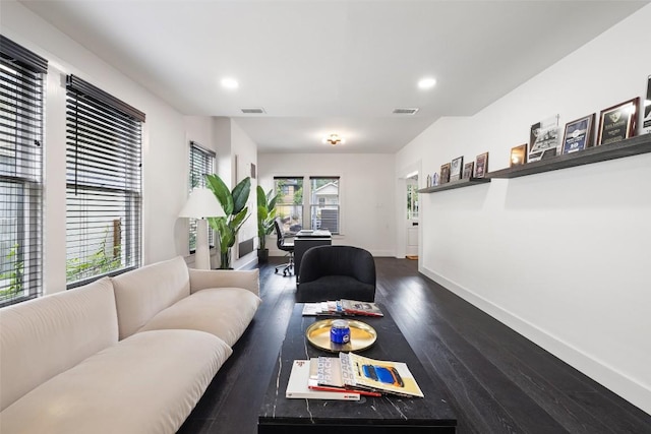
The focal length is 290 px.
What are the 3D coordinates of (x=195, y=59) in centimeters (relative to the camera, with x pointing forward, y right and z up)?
(232, -105, 128)

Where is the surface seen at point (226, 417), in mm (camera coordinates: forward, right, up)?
(1674, -579, -1170)

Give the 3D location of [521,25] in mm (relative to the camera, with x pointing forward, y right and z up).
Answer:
(1928, 1316, 1285)

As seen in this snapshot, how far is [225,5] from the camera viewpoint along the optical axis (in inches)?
68.4

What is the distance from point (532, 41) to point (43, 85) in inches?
135

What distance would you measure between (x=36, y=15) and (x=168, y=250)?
7.33 ft

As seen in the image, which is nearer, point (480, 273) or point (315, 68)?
point (315, 68)

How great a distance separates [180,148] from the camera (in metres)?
3.61

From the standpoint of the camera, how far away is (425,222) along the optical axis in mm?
5402

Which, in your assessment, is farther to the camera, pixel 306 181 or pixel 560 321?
pixel 306 181

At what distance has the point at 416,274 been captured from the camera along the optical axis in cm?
540

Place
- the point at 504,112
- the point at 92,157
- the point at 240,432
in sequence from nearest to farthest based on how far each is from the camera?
the point at 240,432
the point at 92,157
the point at 504,112

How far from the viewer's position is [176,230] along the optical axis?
3492mm

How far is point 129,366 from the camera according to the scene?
1.41 metres

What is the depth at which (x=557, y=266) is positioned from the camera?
2.42 metres

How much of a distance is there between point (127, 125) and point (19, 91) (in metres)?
0.97

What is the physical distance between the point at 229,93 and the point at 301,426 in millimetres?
2912

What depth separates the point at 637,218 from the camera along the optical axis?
1835mm

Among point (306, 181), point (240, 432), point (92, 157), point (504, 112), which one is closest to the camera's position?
point (240, 432)

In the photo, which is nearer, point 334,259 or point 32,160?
point 32,160

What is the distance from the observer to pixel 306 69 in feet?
8.18

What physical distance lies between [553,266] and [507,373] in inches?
39.9

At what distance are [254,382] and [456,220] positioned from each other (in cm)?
347
